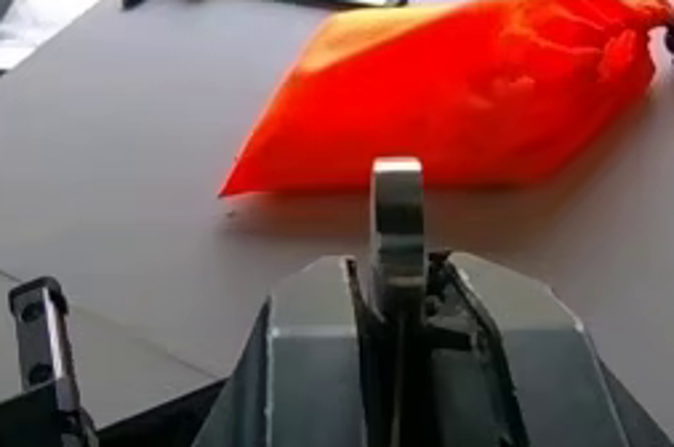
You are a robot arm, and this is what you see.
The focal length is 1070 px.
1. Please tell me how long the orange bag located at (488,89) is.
Around 7.2 in, longest side.
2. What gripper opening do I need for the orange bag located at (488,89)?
It's about 3.1 in across.
